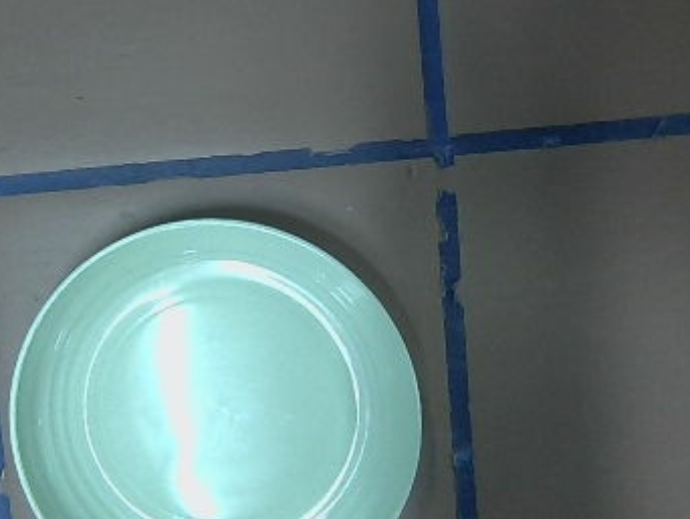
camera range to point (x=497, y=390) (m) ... 0.48
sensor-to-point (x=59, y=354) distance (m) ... 0.47
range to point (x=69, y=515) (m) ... 0.47
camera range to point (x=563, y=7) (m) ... 0.46
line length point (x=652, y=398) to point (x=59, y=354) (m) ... 0.30
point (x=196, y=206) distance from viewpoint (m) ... 0.47
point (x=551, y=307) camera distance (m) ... 0.48
